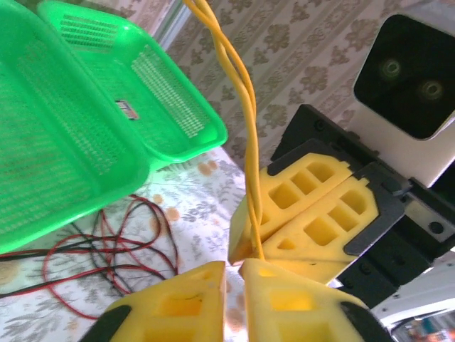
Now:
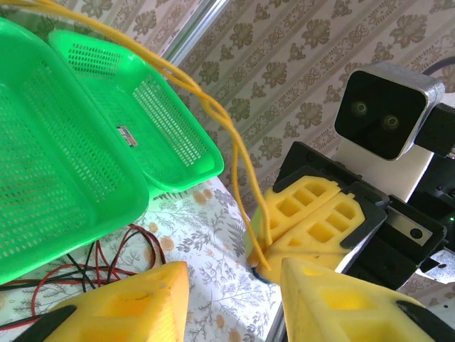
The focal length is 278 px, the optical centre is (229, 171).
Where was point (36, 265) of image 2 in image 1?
[39, 234]
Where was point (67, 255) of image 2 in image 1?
[73, 225]
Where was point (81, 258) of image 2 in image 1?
[88, 229]
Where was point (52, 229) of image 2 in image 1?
[57, 202]
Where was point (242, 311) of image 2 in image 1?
hidden
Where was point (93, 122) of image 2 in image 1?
[89, 94]
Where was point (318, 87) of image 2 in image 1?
[323, 49]
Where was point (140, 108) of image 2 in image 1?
[140, 81]
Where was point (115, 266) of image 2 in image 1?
[121, 235]
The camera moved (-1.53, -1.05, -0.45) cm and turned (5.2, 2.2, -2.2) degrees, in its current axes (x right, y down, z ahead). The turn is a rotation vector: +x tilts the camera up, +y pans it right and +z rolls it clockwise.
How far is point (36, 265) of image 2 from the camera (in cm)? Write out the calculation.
Match in image 1: (39, 234)
Lens distortion: small
Corrected for the turn = (39, 234) rotated by (-5.2, -2.2, 2.2) degrees = (15, 255)
Shift in x = 15 − 36 = -21 px
Pixels from centre = 15 − 229 = -214 px
Depth = (focal length × move right − pixels from centre × move ahead) / shift = (278 × (-1.53) − (-214) × (-0.45)) / (-21) = (-425.34 − 96.3) / (-21) = -521.64 / (-21) = 24.8 cm
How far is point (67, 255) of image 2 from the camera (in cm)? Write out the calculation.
Match in image 1: (73, 225)
Lens distortion: small
Corrected for the turn = (73, 225) rotated by (-5.2, -2.2, 2.2) degrees = (53, 247)
Shift in x = 53 − 67 = -14 px
Pixels from centre = 53 − 229 = -176 px
Depth = (focal length × move right − pixels from centre × move ahead) / shift = (278 × (-1.53) − (-176) × (-0.45)) / (-14) = (-425.34 − 79.2) / (-14) = -504.54 / (-14) = 36.0 cm
